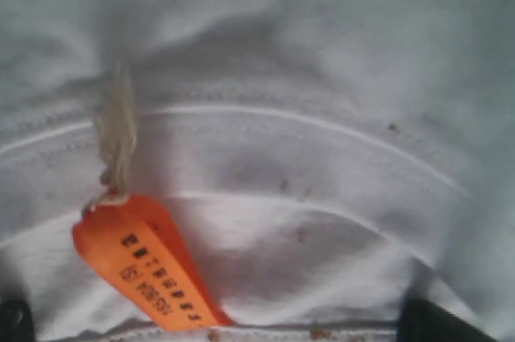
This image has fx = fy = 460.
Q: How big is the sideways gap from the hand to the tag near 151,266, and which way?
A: 1.4 cm left
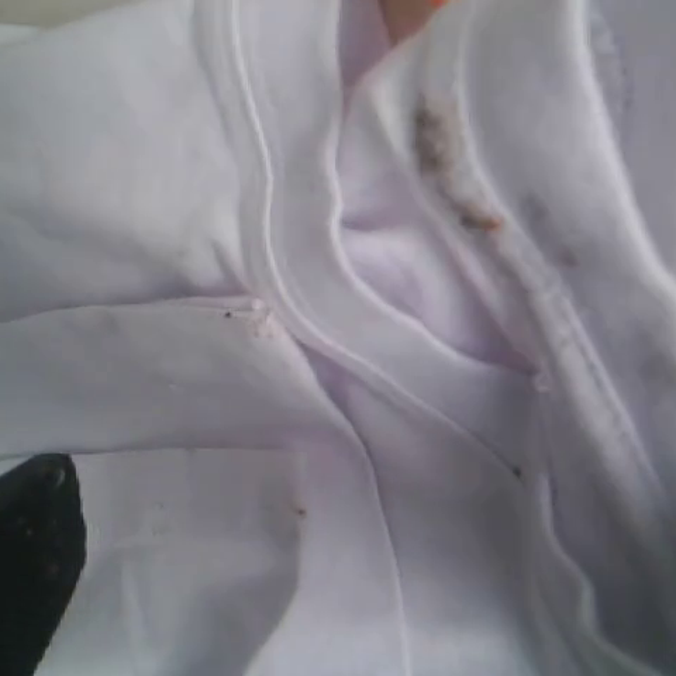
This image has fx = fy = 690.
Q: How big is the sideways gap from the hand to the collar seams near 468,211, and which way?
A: 1.6 cm right
